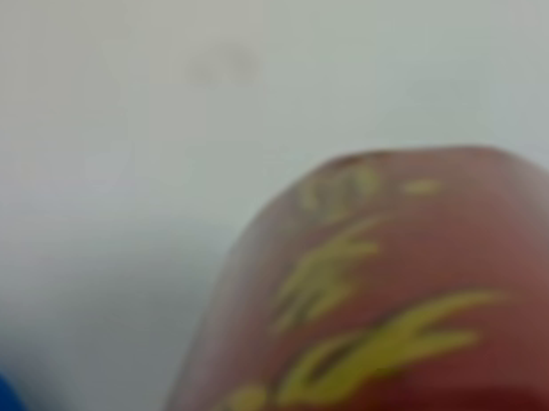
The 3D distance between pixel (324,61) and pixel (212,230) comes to 5 cm.
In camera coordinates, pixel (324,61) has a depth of 26 cm.
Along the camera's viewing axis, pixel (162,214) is 26 cm out.
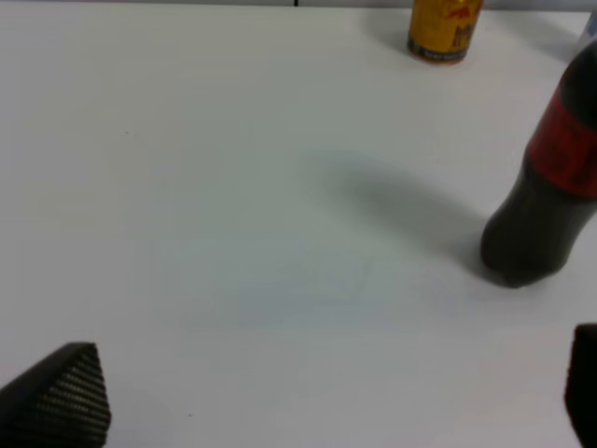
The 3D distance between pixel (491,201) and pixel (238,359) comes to 25 cm.
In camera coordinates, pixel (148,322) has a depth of 39 cm.
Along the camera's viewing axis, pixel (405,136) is 53 cm out.
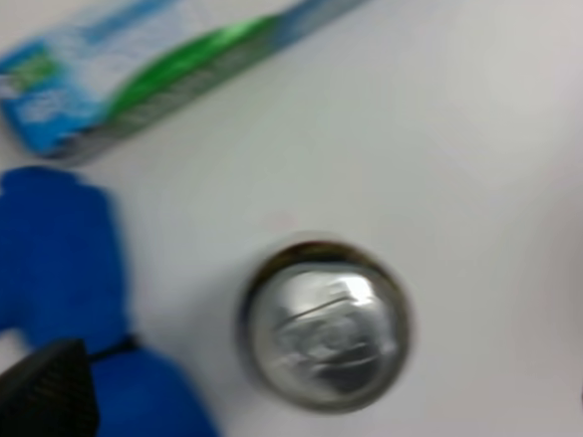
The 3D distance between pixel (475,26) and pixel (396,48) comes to 4 cm.
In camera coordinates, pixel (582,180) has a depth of 29 cm.
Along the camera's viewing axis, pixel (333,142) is 30 cm out.
